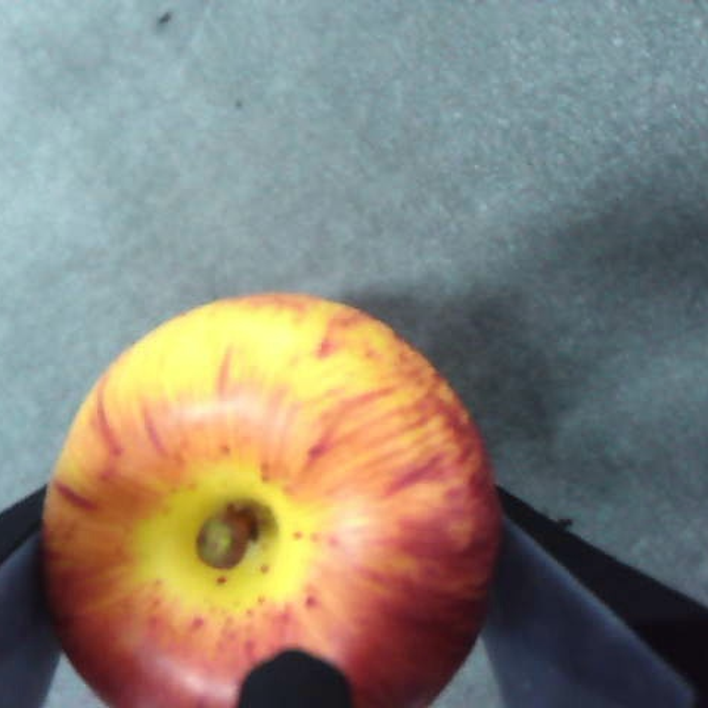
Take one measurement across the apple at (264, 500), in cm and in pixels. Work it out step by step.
Real size ≈ 6.2 cm
Edge pixels: (46, 500), (496, 500)
Size in pixels = 496 − 46 = 450 px
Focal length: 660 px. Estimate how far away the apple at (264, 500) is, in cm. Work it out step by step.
Distance from the camera = focal length × real size / size in pixels = 660 × 6.2 / 450 = 9.1 cm
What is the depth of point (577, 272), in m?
0.134
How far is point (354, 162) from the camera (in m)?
0.142
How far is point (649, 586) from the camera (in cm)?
8.9
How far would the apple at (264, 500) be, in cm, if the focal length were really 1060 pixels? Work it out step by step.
Distance from the camera = focal length × real size / size in pixels = 1060 × 6.2 / 450 = 14.6 cm
